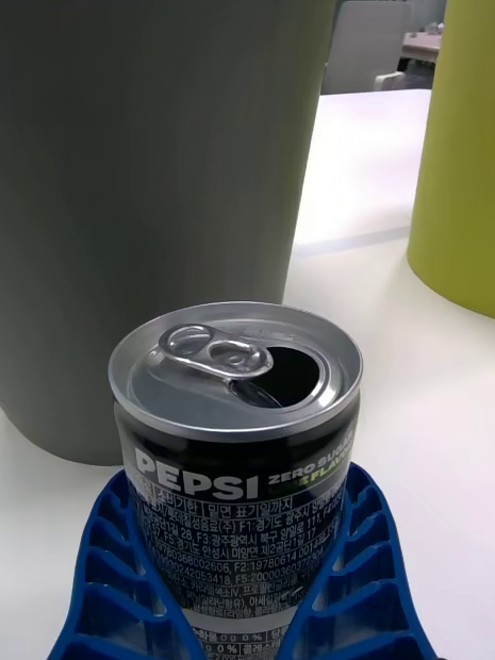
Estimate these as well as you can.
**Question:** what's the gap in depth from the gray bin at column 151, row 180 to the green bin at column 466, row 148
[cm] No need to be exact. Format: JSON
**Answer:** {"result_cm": 14}

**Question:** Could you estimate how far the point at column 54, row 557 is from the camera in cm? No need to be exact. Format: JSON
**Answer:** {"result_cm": 16}

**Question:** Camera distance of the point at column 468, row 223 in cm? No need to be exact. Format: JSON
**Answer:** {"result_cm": 26}

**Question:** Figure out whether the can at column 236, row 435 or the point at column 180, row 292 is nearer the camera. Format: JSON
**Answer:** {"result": "can at column 236, row 435"}

